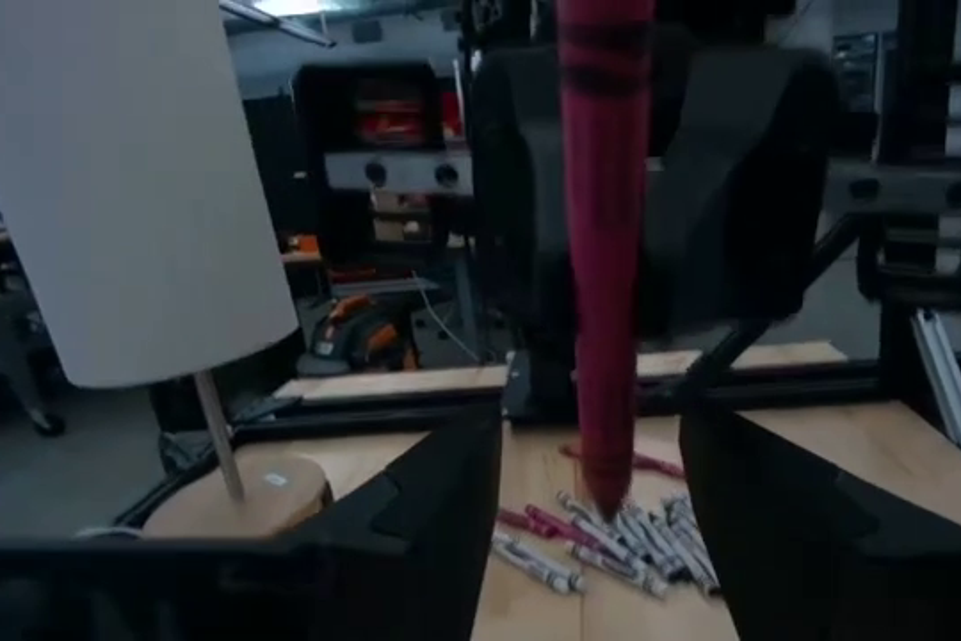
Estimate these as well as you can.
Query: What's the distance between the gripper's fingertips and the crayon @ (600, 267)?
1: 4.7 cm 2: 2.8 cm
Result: 1: 4.7 cm
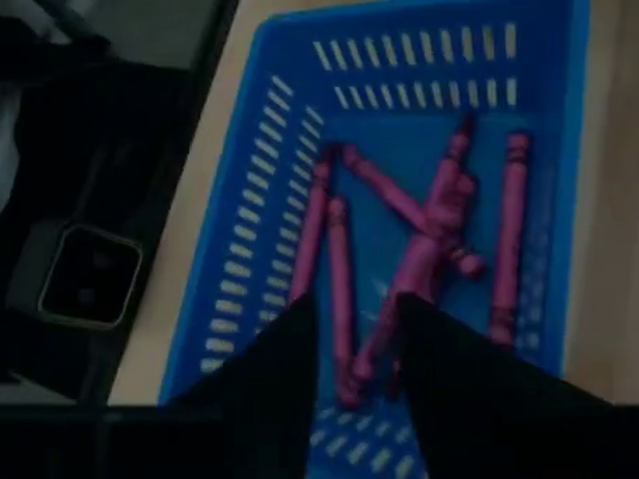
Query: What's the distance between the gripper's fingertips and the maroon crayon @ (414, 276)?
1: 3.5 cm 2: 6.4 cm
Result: 2: 6.4 cm
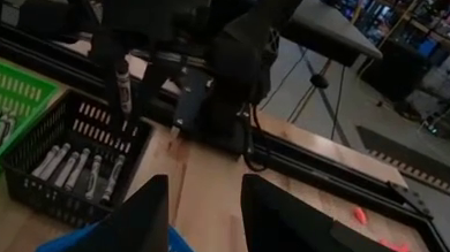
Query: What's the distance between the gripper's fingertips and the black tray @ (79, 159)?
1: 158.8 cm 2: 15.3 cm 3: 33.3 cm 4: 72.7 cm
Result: 3: 33.3 cm
